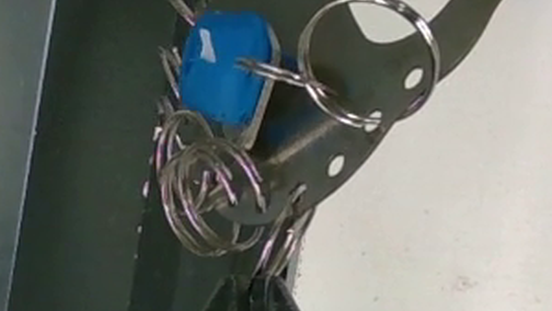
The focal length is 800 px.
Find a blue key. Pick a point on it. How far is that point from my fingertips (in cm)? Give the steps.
Where the fingertips would meet: pixel (250, 286), depth ≈ 14.9 cm
Blue key: pixel (225, 92), depth ≈ 15.5 cm
Forward = object depth - fingertip depth = 15.5 - 14.9 = 0.6 cm
Right of the fingertips ≈ -0.5 cm
Down from the fingertips ≈ -3.7 cm
Straight-line distance = sqrt(forward^2 + right^2 + down^2) = sqrt(0.6^2 + (-0.5)^2 + (-3.7)^2) = 3.8 cm
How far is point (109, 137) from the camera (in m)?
0.45
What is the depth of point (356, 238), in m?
0.50
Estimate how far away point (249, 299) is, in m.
0.12
